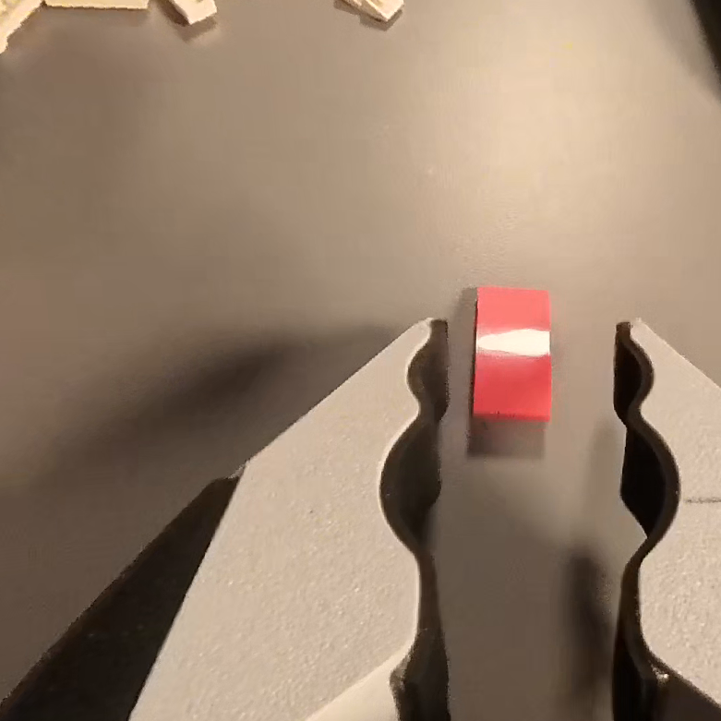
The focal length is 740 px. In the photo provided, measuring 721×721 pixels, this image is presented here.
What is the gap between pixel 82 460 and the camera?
0.546 feet

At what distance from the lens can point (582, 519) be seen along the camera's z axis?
0.480ft

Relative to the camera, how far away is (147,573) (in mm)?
88

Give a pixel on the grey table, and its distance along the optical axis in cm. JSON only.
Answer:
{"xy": [270, 133], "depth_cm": 19.6}

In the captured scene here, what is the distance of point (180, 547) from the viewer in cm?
9.1

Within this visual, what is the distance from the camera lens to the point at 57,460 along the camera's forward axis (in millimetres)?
167

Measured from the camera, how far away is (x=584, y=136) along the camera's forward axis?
187mm

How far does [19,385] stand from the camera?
6.90 inches

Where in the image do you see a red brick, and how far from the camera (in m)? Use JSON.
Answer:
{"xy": [512, 354], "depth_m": 0.153}
